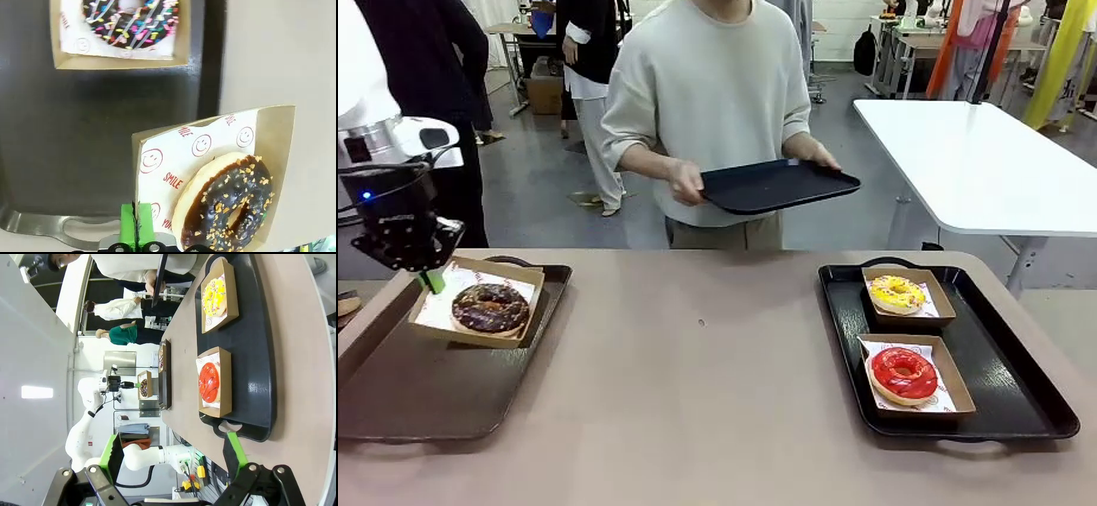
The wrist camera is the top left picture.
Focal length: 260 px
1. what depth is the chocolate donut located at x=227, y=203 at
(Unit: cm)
Around 16.3 centimeters
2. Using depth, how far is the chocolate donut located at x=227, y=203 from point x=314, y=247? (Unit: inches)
Around 29.0 inches
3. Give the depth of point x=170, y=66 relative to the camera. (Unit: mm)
Around 262 millimeters
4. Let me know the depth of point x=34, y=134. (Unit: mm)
Around 278 millimeters
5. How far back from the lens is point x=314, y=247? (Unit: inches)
Around 26.2 inches
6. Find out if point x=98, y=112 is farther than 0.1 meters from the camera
Yep
